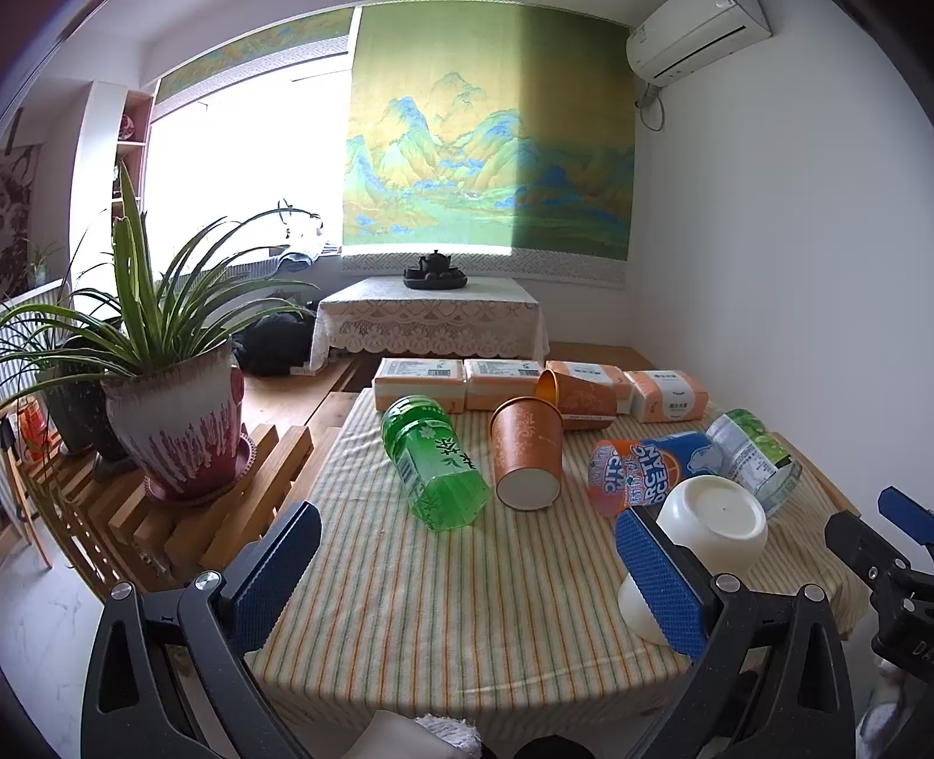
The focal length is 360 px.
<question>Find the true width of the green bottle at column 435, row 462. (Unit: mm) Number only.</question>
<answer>53</answer>
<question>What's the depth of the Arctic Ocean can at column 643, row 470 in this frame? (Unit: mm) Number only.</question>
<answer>260</answer>
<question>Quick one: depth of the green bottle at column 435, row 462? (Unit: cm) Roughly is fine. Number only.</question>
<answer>26</answer>
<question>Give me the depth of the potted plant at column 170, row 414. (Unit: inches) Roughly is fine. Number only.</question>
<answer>9</answer>
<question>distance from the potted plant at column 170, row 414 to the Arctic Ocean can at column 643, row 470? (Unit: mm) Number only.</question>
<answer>395</answer>
